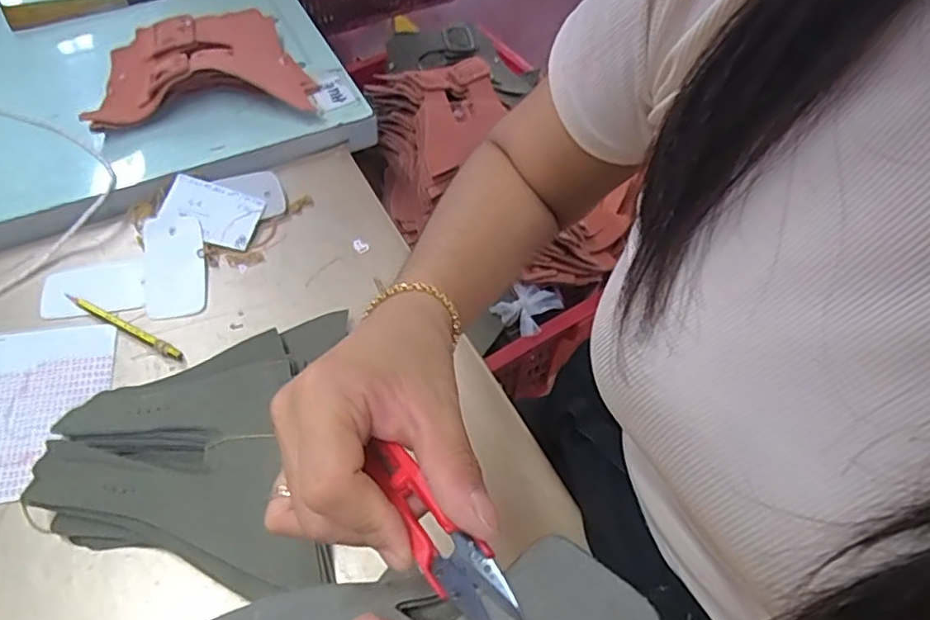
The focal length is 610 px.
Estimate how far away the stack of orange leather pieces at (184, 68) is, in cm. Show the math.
Opposite edges: (81, 114), (316, 92)
Physical size across the line of sight ≈ 25.3 cm
Size in pixels = √((316 - 81)² + (114 - 92)²) = 236 px
Distance from the camera = focal length × physical size / size in pixels = 610 × 25.3 / 236 = 65.4 cm
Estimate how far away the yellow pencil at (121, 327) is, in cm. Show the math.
Opposite edges: (68, 296), (185, 361)
Physical size across the line of sight ≈ 11.5 cm
Size in pixels = √((185 - 68)² + (361 - 296)²) = 134 px
Distance from the camera = focal length × physical size / size in pixels = 610 × 11.5 / 134 = 52.4 cm
